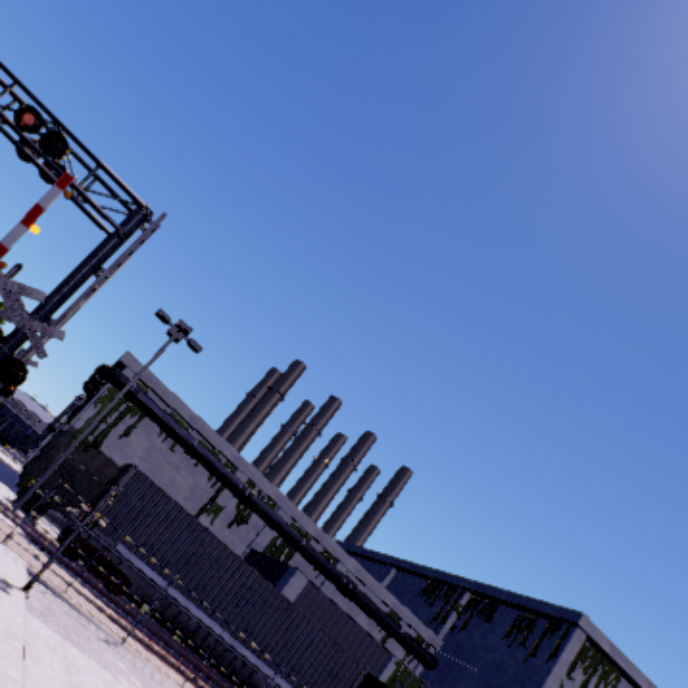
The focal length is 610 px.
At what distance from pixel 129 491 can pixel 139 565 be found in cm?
265

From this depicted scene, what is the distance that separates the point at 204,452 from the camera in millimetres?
37963

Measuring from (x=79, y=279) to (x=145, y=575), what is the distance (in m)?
10.9

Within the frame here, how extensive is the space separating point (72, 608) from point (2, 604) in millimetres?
5803

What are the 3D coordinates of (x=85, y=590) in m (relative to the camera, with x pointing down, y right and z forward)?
(7.47, -7.81, 16.80)

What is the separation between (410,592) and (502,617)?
10392 millimetres

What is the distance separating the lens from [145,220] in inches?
637

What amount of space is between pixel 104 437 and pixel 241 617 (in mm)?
19338

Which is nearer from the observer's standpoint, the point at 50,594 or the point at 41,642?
the point at 41,642

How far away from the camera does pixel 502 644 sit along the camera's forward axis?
4158 cm

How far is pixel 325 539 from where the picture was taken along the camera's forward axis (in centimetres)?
4171

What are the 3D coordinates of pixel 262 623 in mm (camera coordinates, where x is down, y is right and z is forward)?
(10552, -3114, 21833)

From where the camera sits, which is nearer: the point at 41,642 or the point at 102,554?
the point at 41,642

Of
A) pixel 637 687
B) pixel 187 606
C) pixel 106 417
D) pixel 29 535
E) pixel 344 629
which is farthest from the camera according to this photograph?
pixel 637 687

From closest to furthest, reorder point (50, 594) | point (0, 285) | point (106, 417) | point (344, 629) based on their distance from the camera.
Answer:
point (0, 285) < point (50, 594) < point (344, 629) < point (106, 417)

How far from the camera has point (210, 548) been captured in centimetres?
2137

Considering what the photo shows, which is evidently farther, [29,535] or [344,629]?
[344,629]

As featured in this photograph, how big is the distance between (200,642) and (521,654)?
27100mm

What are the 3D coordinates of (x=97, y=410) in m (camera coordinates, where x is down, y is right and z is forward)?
(4.20, -15.55, 36.21)

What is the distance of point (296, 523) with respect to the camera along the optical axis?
137ft

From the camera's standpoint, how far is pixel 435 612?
48266 millimetres

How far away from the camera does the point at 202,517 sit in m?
38.3

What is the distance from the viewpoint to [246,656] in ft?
69.4
